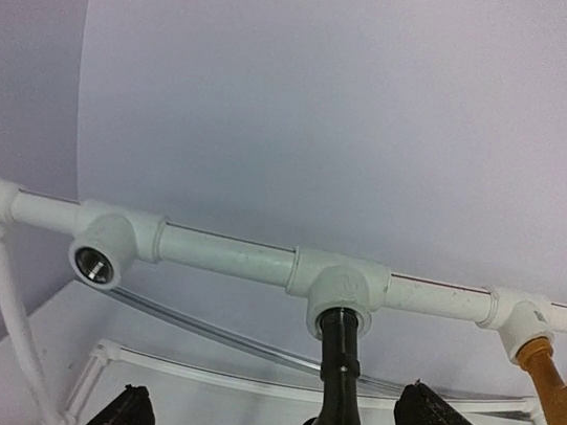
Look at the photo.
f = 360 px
Which object, the spot at (x=528, y=95) or the spot at (x=544, y=237), has more distance to the camera?
The spot at (x=544, y=237)
Camera distance of the spot at (x=131, y=250)? Round it.
21 cm
Camera-to-spot at (x=263, y=184) range? Round it.
58 cm
quick check: the spot at (x=27, y=67) or the spot at (x=563, y=376) closer to cam?
The spot at (x=27, y=67)
Camera distance of the spot at (x=532, y=202)? Round it.
48 cm
